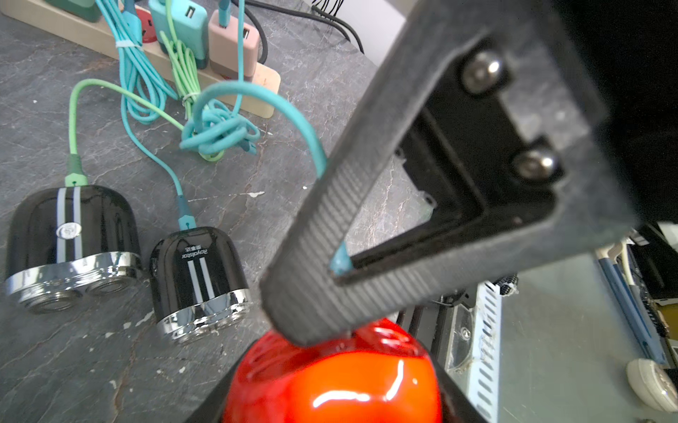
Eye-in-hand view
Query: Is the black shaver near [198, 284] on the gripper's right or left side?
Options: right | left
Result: left
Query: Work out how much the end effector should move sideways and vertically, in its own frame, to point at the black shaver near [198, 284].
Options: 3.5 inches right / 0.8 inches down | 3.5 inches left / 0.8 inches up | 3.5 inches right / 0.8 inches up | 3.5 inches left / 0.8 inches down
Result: 3.5 inches left / 0.8 inches down
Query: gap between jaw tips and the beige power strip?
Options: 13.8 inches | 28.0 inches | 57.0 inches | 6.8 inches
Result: 13.8 inches
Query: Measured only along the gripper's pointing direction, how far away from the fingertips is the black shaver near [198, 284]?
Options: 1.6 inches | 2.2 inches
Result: 2.2 inches
